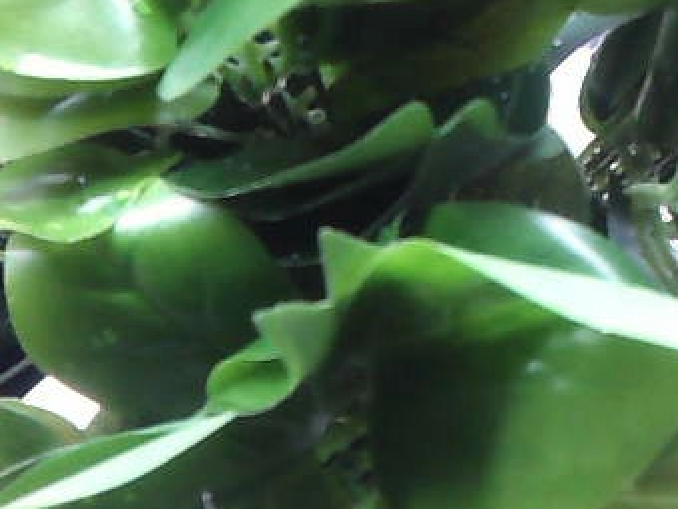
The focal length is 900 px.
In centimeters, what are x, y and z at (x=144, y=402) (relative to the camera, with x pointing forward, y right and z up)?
(15.0, -3.2, -2.4)

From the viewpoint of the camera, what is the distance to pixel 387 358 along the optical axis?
0.12 metres

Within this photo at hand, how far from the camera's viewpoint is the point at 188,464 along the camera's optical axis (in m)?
0.12

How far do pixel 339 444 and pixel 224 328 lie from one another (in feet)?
0.09

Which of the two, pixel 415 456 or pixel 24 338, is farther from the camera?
pixel 24 338

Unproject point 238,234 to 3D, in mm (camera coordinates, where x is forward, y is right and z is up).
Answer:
(138, -15, 3)

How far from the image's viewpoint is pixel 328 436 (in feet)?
0.43

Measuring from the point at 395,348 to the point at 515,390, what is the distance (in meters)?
0.02

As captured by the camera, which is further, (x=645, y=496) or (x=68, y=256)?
(x=68, y=256)

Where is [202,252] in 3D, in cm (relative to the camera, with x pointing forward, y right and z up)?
(13.8, -2.1, 0.0)

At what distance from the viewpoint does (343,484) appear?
0.13 metres

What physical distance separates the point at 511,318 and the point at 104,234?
6.5 cm

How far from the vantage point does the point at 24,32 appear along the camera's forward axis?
135mm

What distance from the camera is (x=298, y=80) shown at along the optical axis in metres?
0.15

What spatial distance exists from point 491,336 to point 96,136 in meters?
0.07

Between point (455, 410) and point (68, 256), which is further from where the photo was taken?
point (68, 256)

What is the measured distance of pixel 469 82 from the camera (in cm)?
14.5

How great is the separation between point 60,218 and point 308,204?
0.04 m

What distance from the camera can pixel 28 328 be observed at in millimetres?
148

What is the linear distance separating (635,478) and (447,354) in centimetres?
2.7

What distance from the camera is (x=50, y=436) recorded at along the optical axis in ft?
0.46
